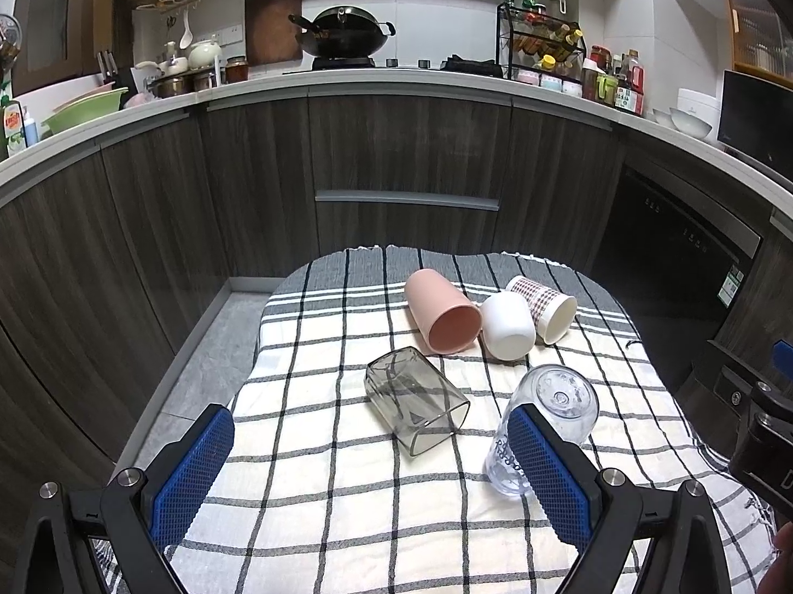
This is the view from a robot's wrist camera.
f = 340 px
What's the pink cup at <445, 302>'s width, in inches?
Close to 2.6 in.
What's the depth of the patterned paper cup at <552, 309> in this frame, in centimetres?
38.1 cm.
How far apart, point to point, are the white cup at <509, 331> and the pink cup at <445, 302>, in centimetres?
It comes to 8.3 cm.
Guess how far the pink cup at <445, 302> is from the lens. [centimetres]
Roughly 37.9 cm.
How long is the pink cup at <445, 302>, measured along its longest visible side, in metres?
close to 0.117 m
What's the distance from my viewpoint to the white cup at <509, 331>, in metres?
It's roughly 0.365 m from the lens.
